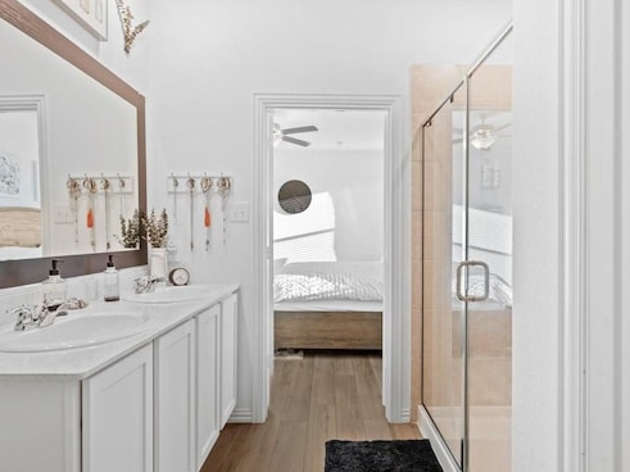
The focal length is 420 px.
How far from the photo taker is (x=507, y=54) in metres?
1.43

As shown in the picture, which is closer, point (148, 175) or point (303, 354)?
point (148, 175)

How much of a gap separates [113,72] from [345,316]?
279 centimetres

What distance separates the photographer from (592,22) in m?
0.87

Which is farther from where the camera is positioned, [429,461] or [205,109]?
[205,109]

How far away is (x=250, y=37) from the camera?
2714 mm

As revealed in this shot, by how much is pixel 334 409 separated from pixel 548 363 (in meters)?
2.05

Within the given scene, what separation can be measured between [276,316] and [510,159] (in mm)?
3086

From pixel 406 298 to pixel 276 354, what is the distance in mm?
1902

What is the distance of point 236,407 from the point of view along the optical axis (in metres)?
2.68

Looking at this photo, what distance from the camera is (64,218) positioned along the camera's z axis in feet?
6.15

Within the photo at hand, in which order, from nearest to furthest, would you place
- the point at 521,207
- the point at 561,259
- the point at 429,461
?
the point at 561,259 < the point at 521,207 < the point at 429,461

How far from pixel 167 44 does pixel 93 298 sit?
66.2 inches

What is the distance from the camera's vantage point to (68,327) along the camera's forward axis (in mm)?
1523

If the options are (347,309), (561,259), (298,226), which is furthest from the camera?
(298,226)

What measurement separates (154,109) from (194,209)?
0.69 metres

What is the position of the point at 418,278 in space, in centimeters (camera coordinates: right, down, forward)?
(66, 27, 264)

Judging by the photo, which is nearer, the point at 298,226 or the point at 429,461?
the point at 429,461

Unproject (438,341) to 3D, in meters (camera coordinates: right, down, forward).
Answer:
(0.69, 0.59, 2.30)

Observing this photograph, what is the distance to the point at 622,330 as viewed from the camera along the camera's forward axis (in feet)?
2.75

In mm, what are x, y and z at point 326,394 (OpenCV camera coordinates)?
(89, 1168, 3070)

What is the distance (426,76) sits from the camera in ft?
8.66

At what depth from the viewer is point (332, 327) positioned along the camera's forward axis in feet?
13.4
